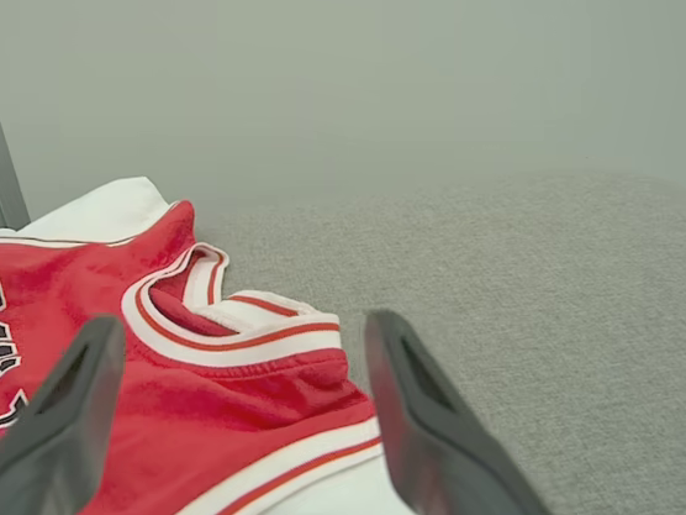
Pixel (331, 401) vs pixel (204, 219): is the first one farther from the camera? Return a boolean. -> false
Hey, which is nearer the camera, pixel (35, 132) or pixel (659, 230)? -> pixel (659, 230)
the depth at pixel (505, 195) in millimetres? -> 483 mm
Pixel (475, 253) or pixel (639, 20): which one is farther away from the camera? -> pixel (639, 20)
